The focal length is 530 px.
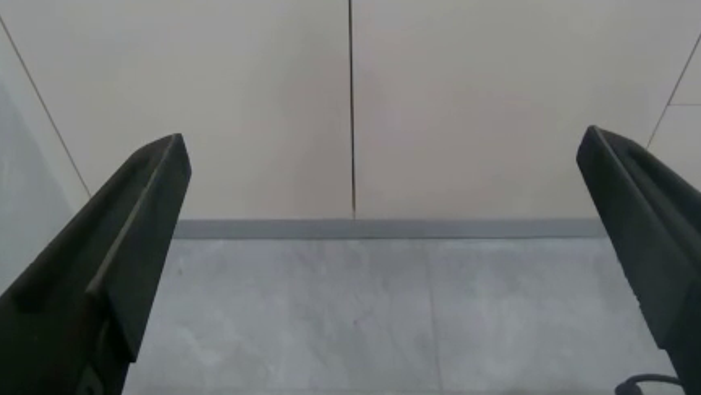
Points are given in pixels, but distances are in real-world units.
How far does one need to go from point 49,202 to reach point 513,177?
0.684m

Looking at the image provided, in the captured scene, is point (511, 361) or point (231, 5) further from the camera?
point (511, 361)

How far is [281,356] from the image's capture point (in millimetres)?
839

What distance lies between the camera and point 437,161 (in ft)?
2.500

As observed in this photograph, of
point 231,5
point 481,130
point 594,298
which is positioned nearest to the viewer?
point 231,5

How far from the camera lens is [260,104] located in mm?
682

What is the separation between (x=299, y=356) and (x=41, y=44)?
22.25 inches

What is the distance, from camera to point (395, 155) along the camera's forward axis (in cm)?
75.1

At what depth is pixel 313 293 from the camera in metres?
0.911

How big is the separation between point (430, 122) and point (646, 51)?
0.272m

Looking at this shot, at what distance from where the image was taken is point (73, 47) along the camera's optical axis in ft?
2.029

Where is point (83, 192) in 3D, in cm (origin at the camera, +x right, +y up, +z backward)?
(-41.3, 0.7, -80.7)

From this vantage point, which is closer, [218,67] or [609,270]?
[218,67]

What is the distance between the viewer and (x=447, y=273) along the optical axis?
928mm

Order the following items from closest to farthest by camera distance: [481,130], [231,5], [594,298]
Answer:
[231,5]
[481,130]
[594,298]

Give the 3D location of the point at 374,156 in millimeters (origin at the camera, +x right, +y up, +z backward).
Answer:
(32, 58, -754)

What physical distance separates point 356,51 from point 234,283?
0.490 m

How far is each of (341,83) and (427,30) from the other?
0.126 m

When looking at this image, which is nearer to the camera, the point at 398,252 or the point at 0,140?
the point at 0,140

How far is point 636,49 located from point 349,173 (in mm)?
404

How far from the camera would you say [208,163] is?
30.01 inches

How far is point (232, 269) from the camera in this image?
0.947 metres

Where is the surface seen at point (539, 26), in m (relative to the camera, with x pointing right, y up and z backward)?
(0.217, 0.196, -0.600)
